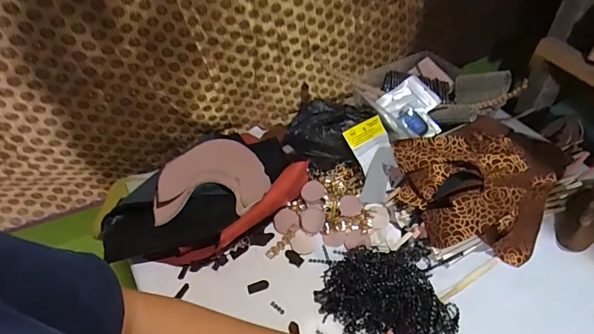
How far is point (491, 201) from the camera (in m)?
0.519
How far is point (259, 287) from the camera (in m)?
0.511
